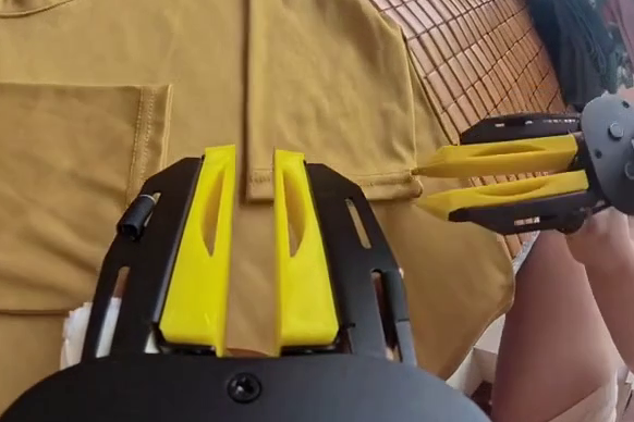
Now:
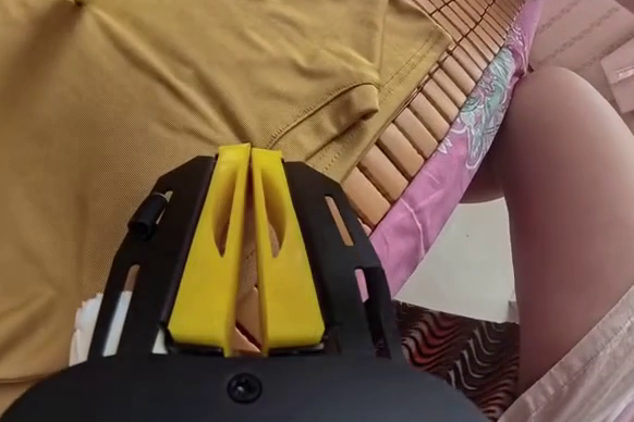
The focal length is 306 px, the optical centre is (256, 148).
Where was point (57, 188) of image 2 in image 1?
hidden
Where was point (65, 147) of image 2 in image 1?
[242, 336]
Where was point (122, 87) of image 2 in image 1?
hidden
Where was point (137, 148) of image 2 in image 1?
hidden
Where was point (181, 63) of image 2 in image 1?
hidden
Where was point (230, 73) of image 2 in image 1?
hidden
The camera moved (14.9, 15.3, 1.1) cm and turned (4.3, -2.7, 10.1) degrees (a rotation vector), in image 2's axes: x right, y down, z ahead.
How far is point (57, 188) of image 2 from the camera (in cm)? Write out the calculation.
Match in image 1: hidden, so can't triangulate
Depth by eye ≈ 16.9 cm
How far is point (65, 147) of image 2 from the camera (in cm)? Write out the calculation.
Match in image 1: (242, 336)
Lens distortion: too large to triangulate
Depth by eye ≈ 17.8 cm
